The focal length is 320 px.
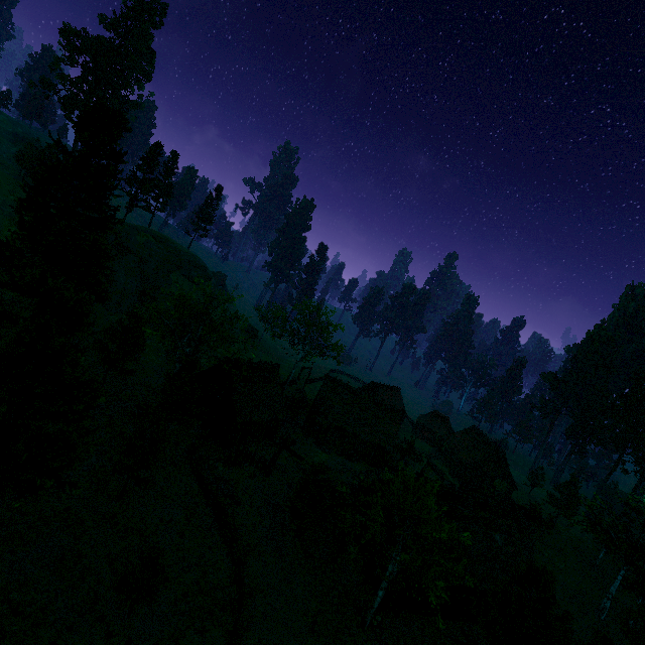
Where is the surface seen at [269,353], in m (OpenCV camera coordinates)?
(-12.07, 7.01, 73.56)

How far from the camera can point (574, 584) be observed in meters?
37.8

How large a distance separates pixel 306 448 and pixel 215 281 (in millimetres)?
52830

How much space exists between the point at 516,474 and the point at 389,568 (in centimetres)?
6702

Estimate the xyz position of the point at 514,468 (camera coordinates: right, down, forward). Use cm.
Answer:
(4454, 3378, 7481)

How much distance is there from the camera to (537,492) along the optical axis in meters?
66.1

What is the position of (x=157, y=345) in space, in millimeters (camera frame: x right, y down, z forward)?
(-24461, 3366, 47875)

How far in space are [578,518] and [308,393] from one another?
55711 mm

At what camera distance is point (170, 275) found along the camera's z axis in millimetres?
63875

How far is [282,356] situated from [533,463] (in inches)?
2495

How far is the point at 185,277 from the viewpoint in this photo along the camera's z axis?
6738cm

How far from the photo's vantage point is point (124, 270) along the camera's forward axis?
168 ft

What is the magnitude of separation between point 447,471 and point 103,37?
10161 cm

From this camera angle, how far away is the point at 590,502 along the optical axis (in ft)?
119

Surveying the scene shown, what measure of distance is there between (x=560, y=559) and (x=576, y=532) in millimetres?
15129

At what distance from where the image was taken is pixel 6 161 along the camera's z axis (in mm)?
69562

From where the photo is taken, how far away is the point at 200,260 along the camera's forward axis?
233ft

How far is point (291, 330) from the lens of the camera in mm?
49031
